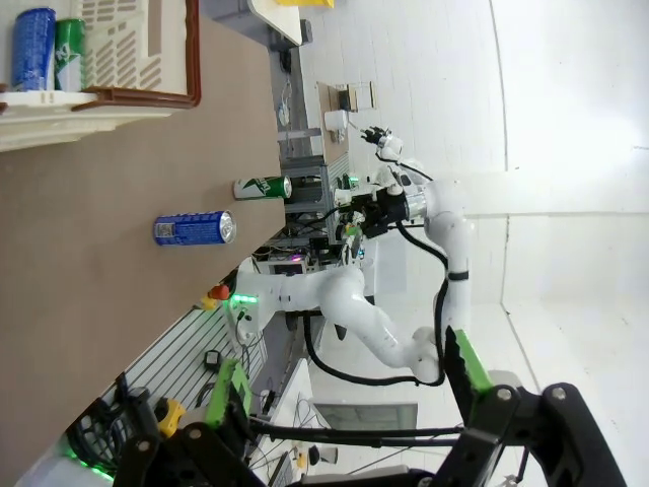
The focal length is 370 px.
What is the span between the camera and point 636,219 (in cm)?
346.1

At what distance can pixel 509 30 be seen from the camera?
329.8 centimetres

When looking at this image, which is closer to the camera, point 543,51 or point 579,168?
point 543,51

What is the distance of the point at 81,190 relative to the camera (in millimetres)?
407

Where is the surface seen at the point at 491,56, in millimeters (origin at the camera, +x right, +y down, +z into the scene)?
(1898, -2218, 3488)

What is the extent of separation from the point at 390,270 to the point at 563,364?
2033 millimetres

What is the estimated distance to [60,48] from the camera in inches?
11.57

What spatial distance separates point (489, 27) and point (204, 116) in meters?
4.08

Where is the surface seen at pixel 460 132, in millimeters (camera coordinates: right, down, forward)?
(1578, -1374, 3925)

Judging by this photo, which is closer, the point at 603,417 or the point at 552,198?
the point at 603,417

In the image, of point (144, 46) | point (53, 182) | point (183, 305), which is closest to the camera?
point (144, 46)

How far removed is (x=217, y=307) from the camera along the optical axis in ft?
3.34

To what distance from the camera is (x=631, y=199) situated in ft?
11.21

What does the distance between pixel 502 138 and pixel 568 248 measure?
162.0 cm

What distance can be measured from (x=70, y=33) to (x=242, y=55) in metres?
0.65

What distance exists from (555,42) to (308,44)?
3.01 metres

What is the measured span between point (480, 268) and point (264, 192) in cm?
416.2

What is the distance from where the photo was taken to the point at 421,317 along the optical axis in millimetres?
4418

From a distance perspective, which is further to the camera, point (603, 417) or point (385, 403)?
point (603, 417)

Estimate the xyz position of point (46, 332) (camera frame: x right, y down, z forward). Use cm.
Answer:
(-33.3, 9.7, 34.2)

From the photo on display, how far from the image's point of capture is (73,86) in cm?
31.9

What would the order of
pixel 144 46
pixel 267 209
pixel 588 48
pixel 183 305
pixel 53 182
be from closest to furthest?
pixel 144 46
pixel 53 182
pixel 183 305
pixel 267 209
pixel 588 48

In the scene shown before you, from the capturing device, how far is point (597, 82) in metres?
3.14
